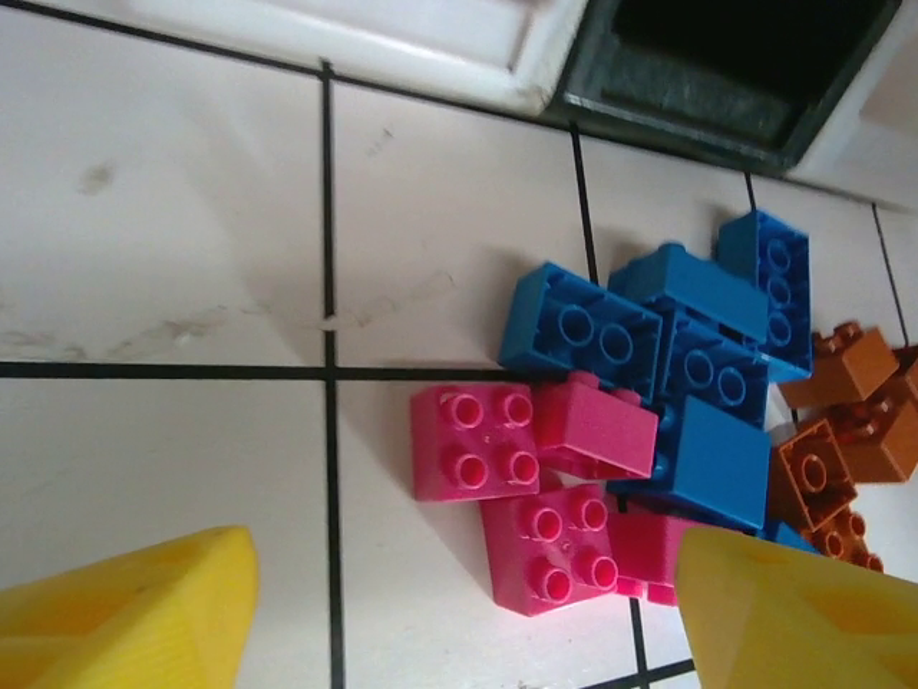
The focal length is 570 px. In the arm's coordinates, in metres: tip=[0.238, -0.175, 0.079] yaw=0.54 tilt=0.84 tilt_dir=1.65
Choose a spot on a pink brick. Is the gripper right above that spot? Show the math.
Pink brick: at (474, 445)
Going straight down, the gripper lands at: (348, 535)
Gap right in the picture ≈ 0.028 m
Gap up in the picture ≈ 0.024 m
Picture right, in the arm's axes = (cos(yaw), sin(yaw)) = (cos(0.54), sin(0.54)) = (0.858, 0.514)
Picture up, in the arm's axes = (-sin(yaw), cos(yaw)) = (-0.514, 0.858)
Move = gap right × picture right + gap up × picture up = 0.028 × (0.858, 0.514) + 0.024 × (-0.514, 0.858) = (0.012, 0.035) m
Target = tip + move = (0.238, -0.175) + (0.012, 0.035) = (0.250, -0.140) m
Distance to move = √(0.012² + 0.035²) = 0.037 m
Lined up (within 0.02 m)? 0.037 ≥ 0.02, so no
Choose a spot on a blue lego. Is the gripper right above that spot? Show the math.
Blue lego: at (568, 323)
Going straight down, the gripper lands at: (348, 535)
Gap right in the picture ≈ 0.063 m
Gap up in the picture ≈ 0.065 m
Picture right, in the arm's axes = (cos(yaw), sin(yaw)) = (cos(0.54), sin(0.54)) = (0.858, 0.514)
Picture up, in the arm's axes = (-sin(yaw), cos(yaw)) = (-0.514, 0.858)
Move = gap right × picture right + gap up × picture up = 0.063 × (0.858, 0.514) + 0.065 × (-0.514, 0.858) = (0.021, 0.088) m
Target = tip + move = (0.238, -0.175) + (0.021, 0.088) = (0.259, -0.087) m
Distance to move = √(0.021² + 0.088²) = 0.090 m
Lined up (within 0.02 m)? 0.090 ≥ 0.02, so no
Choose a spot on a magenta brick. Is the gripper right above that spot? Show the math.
Magenta brick: at (550, 553)
Going straight down, the gripper lands at: (348, 535)
Gap right in the picture ≈ 0.053 m
Gap up in the picture ≈ -0.005 m
Picture right, in the arm's axes = (cos(yaw), sin(yaw)) = (cos(0.54), sin(0.54)) = (0.858, 0.514)
Picture up, in the arm's axes = (-sin(yaw), cos(yaw)) = (-0.514, 0.858)
Move = gap right × picture right + gap up × picture up = 0.053 × (0.858, 0.514) + (-0.005) × (-0.514, 0.858) = (0.048, 0.023) m
Target = tip + move = (0.238, -0.175) + (0.048, 0.023) = (0.286, -0.152) m
Distance to move = √(0.048² + 0.023²) = 0.053 m
Lined up (within 0.02 m)? 0.053 ≥ 0.02, so no
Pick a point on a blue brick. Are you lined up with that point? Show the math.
Blue brick: at (667, 279)
Going straight down, the gripper lands at: (348, 535)
Gap right in the picture ≈ 0.093 m
Gap up in the picture ≈ 0.079 m
Picture right, in the arm's axes = (cos(yaw), sin(yaw)) = (cos(0.54), sin(0.54)) = (0.858, 0.514)
Picture up, in the arm's axes = (-sin(yaw), cos(yaw)) = (-0.514, 0.858)
Move = gap right × picture right + gap up × picture up = 0.093 × (0.858, 0.514) + 0.079 × (-0.514, 0.858) = (0.039, 0.116) m
Target = tip + move = (0.238, -0.175) + (0.039, 0.116) = (0.277, -0.059) m
Distance to move = √(0.039² + 0.116²) = 0.122 m
Lined up (within 0.02 m)? 0.122 ≥ 0.02, so no
